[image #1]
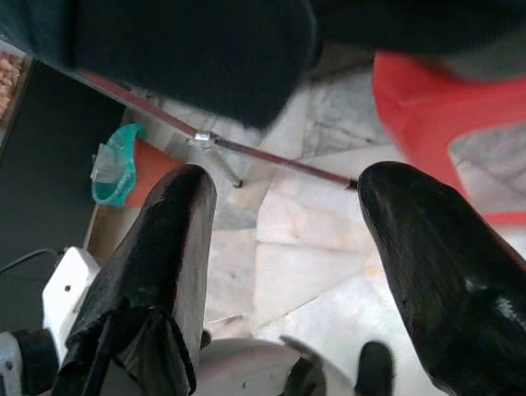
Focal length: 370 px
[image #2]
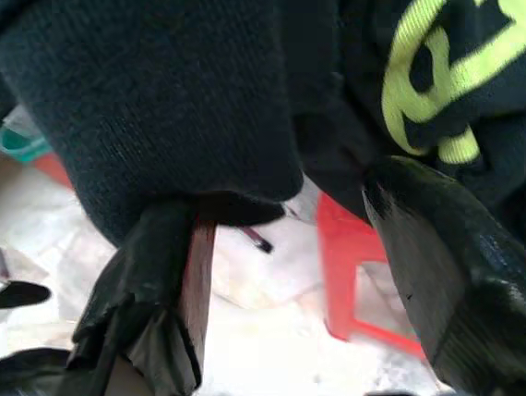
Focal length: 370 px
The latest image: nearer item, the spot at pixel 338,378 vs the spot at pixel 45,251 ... the spot at pixel 338,378
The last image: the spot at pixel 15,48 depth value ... 6.7 cm
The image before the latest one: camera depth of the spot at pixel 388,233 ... 7.9 cm
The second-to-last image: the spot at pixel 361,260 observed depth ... 79.0 cm
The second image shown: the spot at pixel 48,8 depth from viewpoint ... 6.3 cm
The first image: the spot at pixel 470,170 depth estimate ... 73.4 cm
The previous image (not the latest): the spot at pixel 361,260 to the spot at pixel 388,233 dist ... 74.4 cm
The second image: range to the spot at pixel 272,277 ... 83.3 cm
